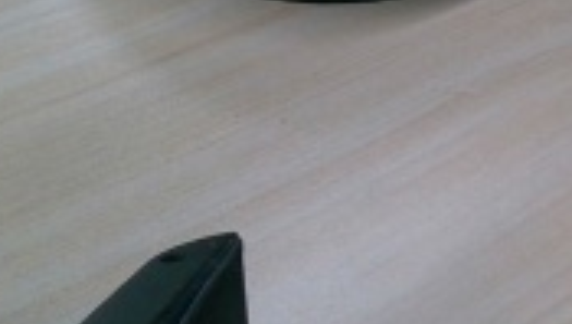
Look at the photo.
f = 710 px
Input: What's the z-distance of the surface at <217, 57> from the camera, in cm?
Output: roughly 18.7 centimeters
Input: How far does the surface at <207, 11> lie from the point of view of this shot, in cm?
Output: roughly 19.5 centimeters
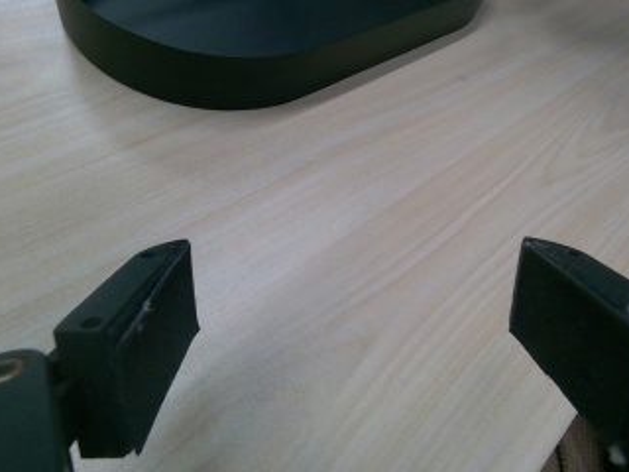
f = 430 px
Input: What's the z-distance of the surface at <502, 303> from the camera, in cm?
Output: roughly 17.7 centimeters
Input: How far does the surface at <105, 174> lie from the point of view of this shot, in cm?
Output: roughly 16.6 centimeters
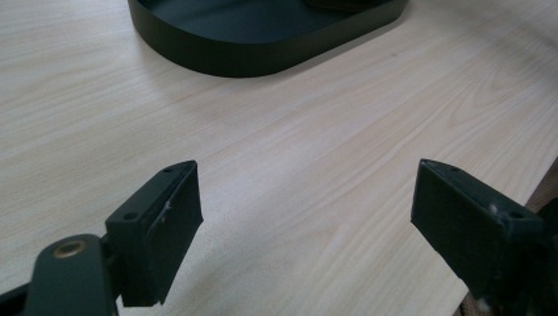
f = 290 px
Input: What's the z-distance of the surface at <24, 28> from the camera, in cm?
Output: roughly 18.7 centimeters
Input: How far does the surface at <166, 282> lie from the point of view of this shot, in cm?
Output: roughly 7.4 centimeters
